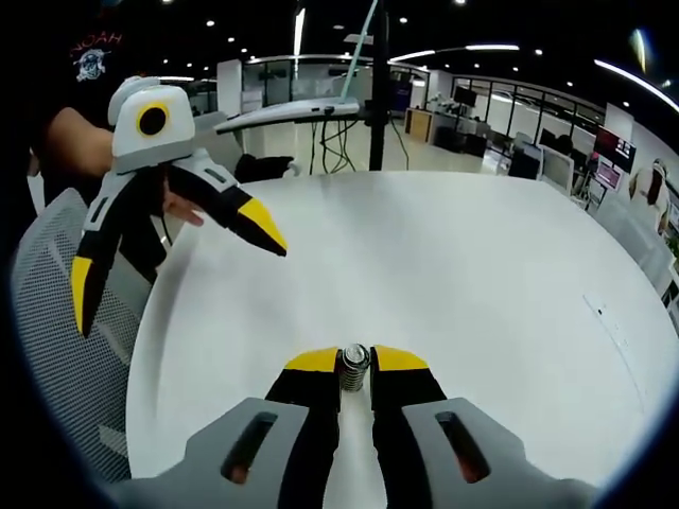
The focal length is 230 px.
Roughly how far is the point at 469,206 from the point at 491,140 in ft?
19.206

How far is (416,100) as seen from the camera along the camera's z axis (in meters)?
4.945

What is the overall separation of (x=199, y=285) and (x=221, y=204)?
0.376ft

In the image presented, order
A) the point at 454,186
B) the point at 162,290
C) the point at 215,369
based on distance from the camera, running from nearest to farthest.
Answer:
the point at 215,369
the point at 162,290
the point at 454,186

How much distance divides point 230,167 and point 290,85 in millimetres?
4932

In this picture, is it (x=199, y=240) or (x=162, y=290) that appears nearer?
(x=162, y=290)

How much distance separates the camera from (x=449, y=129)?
4.171 meters

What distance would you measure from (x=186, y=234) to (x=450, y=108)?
572.2 centimetres

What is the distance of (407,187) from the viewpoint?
0.425 meters

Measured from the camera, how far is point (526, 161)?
10.160 ft

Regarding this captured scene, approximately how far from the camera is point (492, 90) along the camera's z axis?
3.835 metres

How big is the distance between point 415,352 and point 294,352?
9.6cm

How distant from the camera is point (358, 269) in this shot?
0.775 ft

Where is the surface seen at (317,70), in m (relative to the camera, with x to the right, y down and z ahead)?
(-0.767, -4.338, 4.119)

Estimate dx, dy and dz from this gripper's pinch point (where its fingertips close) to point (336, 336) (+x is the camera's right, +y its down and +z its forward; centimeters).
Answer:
(-1.4, 0.9, 4.7)

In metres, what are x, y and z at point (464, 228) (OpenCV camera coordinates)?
(0.175, -0.033, 0.312)

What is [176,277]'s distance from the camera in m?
0.209

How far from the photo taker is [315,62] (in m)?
4.008

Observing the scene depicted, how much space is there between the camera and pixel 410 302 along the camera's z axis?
0.203 m

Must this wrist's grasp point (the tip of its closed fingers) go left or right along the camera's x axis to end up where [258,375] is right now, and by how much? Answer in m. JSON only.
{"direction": "left", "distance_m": 0.072}

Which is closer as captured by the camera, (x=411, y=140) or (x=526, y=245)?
(x=526, y=245)

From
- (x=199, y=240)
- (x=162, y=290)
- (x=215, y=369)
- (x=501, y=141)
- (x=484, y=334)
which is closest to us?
(x=215, y=369)

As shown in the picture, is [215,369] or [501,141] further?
[501,141]

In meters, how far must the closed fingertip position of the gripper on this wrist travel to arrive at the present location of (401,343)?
0.059

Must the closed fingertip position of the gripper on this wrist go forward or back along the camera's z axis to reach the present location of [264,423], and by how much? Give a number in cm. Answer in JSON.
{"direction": "back", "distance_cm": 7.7}

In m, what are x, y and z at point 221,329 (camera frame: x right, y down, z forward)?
(-0.113, 0.070, 0.166)

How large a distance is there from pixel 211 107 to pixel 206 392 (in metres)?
6.298
